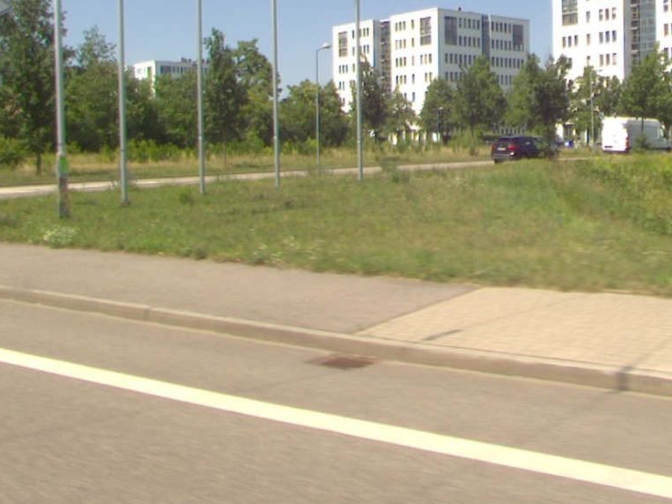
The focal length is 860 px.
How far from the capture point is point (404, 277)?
32.3ft

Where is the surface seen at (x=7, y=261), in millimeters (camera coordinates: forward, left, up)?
(12325, 4349, -78)

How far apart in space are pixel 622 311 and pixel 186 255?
21.3ft

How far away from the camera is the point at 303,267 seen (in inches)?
427

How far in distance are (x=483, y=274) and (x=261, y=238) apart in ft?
16.4

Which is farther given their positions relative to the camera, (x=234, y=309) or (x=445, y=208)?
(x=445, y=208)

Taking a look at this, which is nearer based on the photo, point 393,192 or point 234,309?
point 234,309

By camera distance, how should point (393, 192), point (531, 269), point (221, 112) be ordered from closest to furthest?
1. point (531, 269)
2. point (393, 192)
3. point (221, 112)

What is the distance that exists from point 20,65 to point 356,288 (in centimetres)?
3496

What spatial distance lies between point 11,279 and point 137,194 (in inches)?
565

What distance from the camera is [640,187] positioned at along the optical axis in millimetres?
37420

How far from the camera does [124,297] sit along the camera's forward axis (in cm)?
939

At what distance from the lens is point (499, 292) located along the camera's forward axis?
28.8ft

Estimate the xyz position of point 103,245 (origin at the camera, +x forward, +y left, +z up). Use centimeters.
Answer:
(1315, 332, 12)

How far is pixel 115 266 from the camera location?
452 inches

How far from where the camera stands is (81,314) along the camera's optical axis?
9.05 m

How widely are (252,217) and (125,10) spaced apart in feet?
21.2

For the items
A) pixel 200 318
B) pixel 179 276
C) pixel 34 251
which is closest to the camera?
pixel 200 318

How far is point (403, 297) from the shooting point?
881 centimetres

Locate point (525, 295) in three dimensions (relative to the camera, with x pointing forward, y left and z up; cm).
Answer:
(851, -190, -42)

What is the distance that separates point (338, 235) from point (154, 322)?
6.17 metres

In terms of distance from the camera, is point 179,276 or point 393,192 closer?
point 179,276

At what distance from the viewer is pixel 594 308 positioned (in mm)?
7641
